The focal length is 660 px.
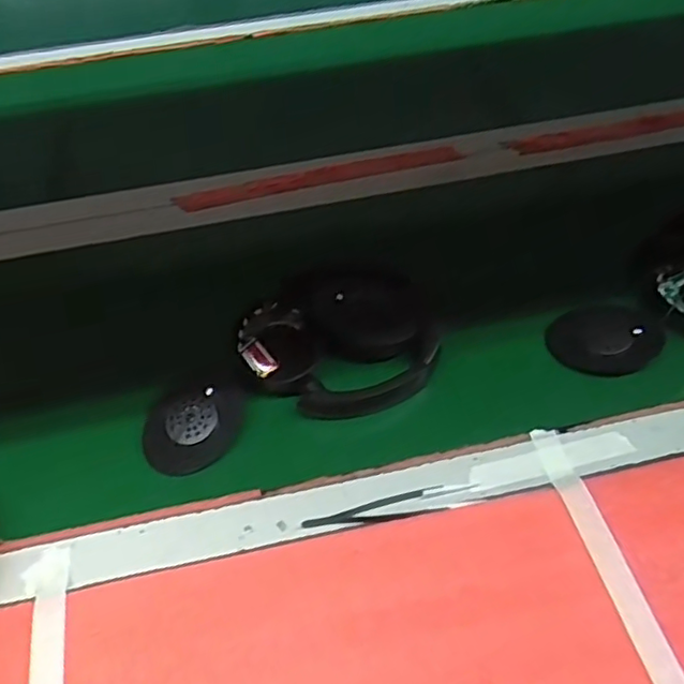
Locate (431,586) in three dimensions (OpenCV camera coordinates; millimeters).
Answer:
(57, 155, 418)

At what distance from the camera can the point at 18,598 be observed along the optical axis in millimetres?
431

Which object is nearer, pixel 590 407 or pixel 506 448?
pixel 506 448

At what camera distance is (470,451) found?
48.2 cm

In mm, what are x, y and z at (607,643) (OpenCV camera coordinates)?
(155, 176, 384)

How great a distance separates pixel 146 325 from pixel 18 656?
1.502ft

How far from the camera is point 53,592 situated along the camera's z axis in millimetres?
426

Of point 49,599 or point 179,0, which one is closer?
point 49,599

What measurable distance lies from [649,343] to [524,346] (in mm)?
93

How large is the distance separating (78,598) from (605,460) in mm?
368

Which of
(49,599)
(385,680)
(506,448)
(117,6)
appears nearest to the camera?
(385,680)

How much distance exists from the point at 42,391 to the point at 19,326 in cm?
8.3

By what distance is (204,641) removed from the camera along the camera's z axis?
0.396 metres

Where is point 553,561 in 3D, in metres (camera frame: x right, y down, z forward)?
(0.134, 0.139, 0.419)

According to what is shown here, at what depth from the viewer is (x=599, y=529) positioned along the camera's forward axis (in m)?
0.428

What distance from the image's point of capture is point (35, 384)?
804 millimetres

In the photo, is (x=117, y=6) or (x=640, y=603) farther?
(x=117, y=6)

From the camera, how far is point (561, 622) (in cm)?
39.3

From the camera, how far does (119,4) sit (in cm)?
232.4

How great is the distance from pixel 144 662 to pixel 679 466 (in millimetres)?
372

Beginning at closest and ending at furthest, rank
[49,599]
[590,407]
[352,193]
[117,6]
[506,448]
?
[49,599]
[506,448]
[590,407]
[352,193]
[117,6]

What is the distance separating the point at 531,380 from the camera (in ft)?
1.797

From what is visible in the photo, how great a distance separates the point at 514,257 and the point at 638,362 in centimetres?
25.5
